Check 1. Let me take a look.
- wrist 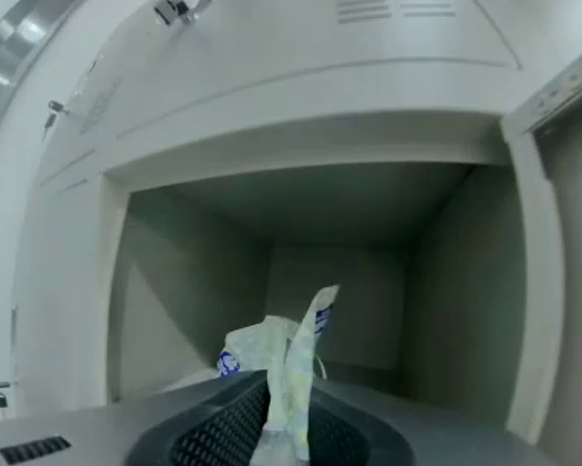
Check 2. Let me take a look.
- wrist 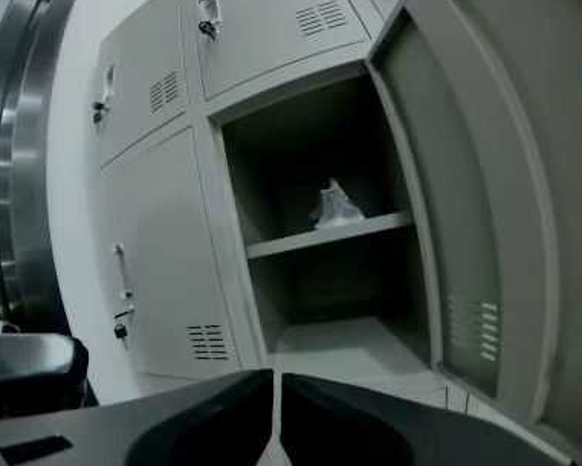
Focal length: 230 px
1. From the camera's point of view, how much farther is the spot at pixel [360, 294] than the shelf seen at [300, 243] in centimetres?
31.3
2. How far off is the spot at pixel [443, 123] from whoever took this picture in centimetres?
20.1
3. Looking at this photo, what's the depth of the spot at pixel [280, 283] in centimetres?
57.1
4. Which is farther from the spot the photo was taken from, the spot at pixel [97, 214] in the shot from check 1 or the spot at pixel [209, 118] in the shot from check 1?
spot at pixel [97, 214] in the shot from check 1
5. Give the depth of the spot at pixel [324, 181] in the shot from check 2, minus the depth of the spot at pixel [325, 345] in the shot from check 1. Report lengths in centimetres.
24.7
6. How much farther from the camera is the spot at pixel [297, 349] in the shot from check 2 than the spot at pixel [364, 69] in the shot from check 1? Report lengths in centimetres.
32.6
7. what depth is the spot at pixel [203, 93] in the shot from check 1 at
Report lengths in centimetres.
12.7
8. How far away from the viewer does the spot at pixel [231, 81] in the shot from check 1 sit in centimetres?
12.1
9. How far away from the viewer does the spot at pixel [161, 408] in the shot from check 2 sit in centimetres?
5.4
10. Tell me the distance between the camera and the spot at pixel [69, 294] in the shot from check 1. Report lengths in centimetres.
13.2
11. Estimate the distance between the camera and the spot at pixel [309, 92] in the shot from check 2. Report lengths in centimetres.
34.2
